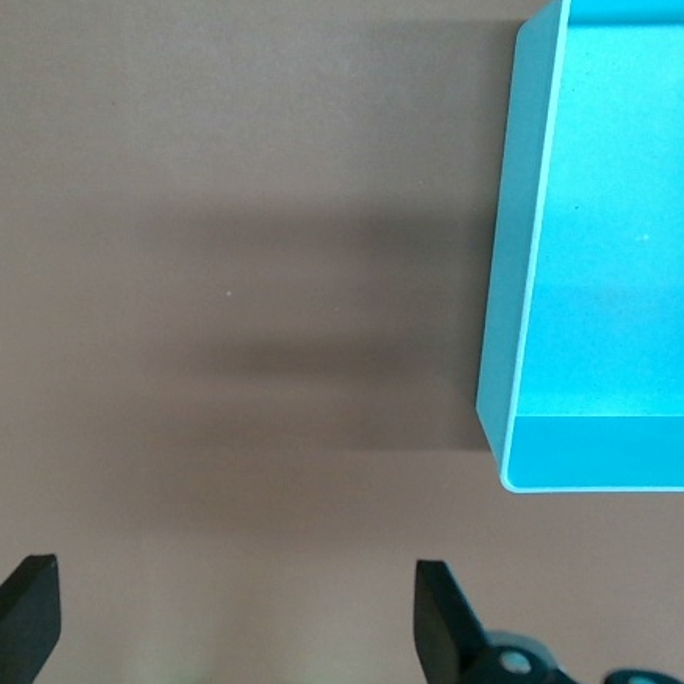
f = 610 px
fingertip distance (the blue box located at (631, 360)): 45cm
